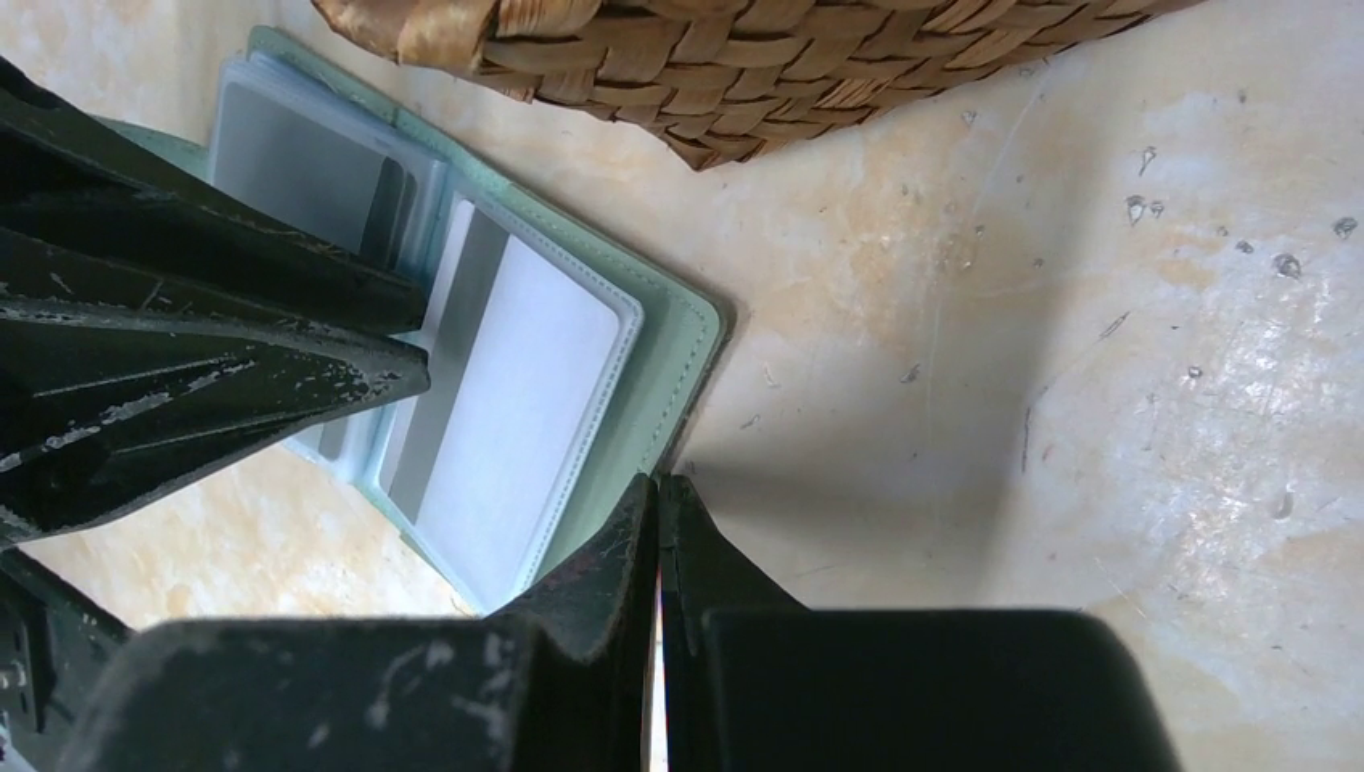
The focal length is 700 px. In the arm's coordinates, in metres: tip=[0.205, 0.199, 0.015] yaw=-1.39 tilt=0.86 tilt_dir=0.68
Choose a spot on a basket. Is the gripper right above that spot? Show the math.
Basket: at (740, 76)
Where the gripper would land: (675, 481)
Error right in the image ≈ 0.036 m
Error up in the image ≈ 0.067 m
Image right, in the arm's axes = (cos(yaw), sin(yaw)) = (cos(-1.39), sin(-1.39)) = (0.180, -0.984)
Image up, in the arm's axes = (-sin(yaw), cos(yaw)) = (0.984, 0.180)
Move = error right × image right + error up × image up = 0.036 × (0.180, -0.984) + 0.067 × (0.984, 0.180) = (0.072, -0.023) m
Goal = tip + move = (0.205, 0.199) + (0.072, -0.023) = (0.277, 0.176) m
Distance to move = √(0.072² + (-0.023)²) = 0.076 m
Lined up (within 0.02 m)? 0.076 ≥ 0.02, so no
